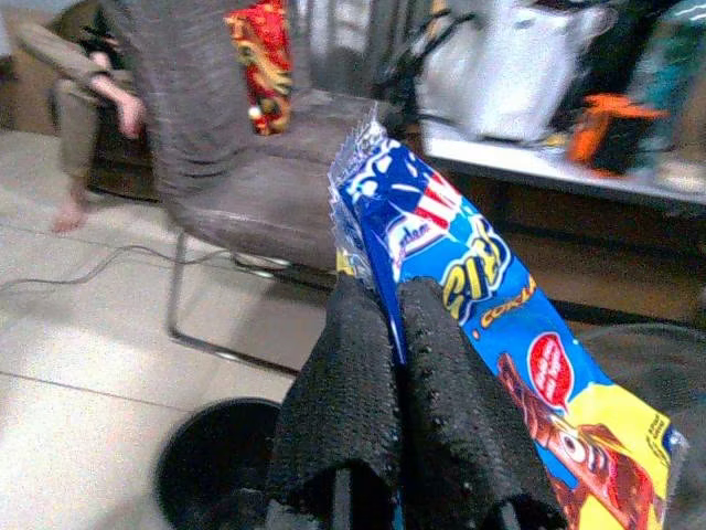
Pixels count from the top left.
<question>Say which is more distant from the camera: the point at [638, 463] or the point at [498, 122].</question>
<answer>the point at [498, 122]</answer>
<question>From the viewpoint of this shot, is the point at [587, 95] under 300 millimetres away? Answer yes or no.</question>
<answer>no</answer>
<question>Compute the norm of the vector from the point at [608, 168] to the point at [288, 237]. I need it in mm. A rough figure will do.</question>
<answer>608 millimetres</answer>
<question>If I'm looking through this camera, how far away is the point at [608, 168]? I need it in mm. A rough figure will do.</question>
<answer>594 millimetres</answer>
